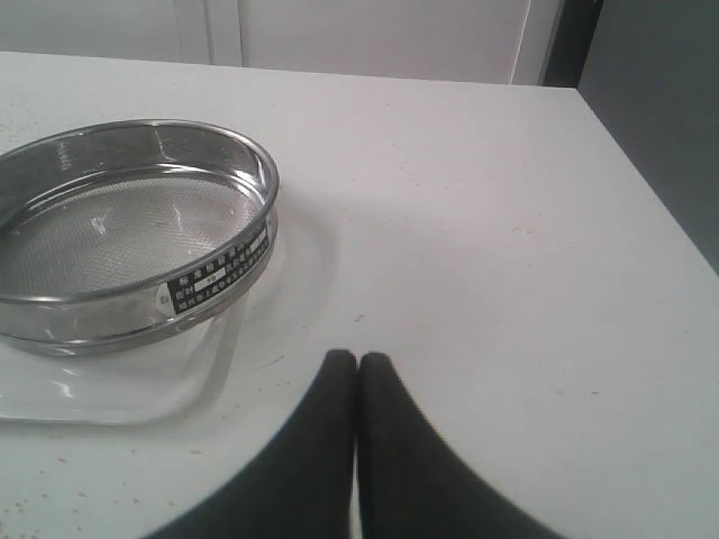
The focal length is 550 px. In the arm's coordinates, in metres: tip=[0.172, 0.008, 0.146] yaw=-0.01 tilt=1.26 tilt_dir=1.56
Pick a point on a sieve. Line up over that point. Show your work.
Sieve: pixel (138, 224)
Going straight down, the gripper lands: below the image
Offset right in the image ~ -0.158 m
Offset up in the image ~ 0.258 m
Image right, in the arm's axes = (cos(yaw), sin(yaw)) = (cos(-0.01), sin(-0.01)) = (1.000, -0.010)
Image up, in the arm's axes = (-sin(yaw), cos(yaw)) = (0.010, 1.000)
Move = offset right * image right + offset up * image up = -0.158 * (1.000, -0.010) + 0.258 * (0.010, 1.000) = (-0.155, 0.260) m
Target = tip + move = (0.172, 0.008) + (-0.155, 0.260) = (0.017, 0.268) m
Distance to move = sqrt((-0.155)**2 + 0.260**2) = 0.303 m
Lined up already (within 0.02 m)? 0.303 >= 0.02, so no
